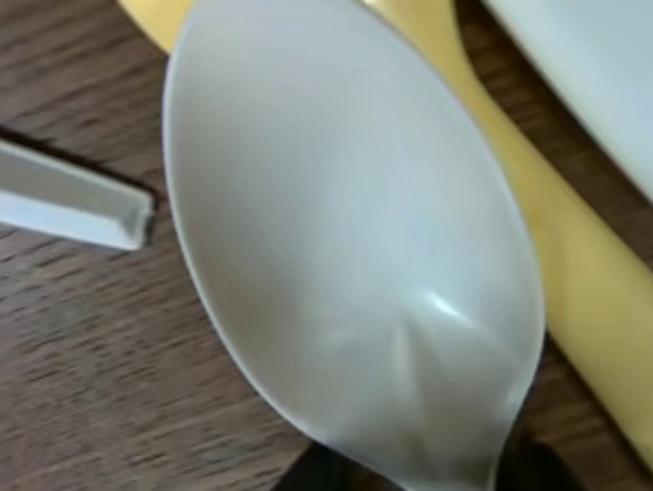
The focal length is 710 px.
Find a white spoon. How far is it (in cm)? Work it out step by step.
Pixel: (356, 237)
Opposite edges: (234, 358), (519, 216)
Size in the image = √((519 − 234)² + (358 − 216)²) = 318 px
True size ≈ 3.8 cm
Distance from the camera = focal length × true size ÷ size in the image = 710 × 3.8 ÷ 318 = 8.5 cm
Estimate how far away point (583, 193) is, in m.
0.088
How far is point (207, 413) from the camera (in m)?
0.095
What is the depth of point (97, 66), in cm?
8.4
